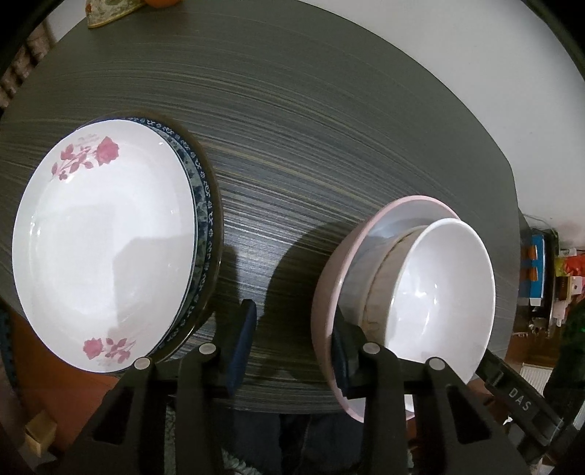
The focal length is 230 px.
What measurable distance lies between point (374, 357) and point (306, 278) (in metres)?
0.11

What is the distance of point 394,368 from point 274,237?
0.13 m

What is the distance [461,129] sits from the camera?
0.30 metres

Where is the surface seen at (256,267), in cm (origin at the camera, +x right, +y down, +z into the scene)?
(-2.7, 1.4, 16.6)

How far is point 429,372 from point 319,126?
8.32 inches

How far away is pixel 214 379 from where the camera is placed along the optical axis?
0.07m

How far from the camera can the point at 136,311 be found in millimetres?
120

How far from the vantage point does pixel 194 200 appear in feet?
0.42

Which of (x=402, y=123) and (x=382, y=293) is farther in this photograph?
(x=402, y=123)

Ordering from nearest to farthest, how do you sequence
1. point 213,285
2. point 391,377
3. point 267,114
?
point 391,377 → point 213,285 → point 267,114

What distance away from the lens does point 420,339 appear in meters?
0.15

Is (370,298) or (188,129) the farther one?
(188,129)

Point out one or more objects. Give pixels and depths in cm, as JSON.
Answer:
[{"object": "pink plate", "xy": [324, 300], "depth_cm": 10.3}, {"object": "rose-patterned white plate", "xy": [102, 249], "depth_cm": 11.9}, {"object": "marbled bowl", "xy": [384, 278], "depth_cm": 10.0}, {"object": "white bowl", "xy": [442, 289], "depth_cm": 15.0}]

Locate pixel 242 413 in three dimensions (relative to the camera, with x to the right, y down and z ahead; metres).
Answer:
(-0.047, 0.154, 0.167)

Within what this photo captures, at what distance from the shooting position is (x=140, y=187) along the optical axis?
0.12 metres

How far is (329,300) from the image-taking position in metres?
0.10

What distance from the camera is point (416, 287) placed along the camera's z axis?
0.16 meters

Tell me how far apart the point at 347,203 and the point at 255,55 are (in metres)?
0.20
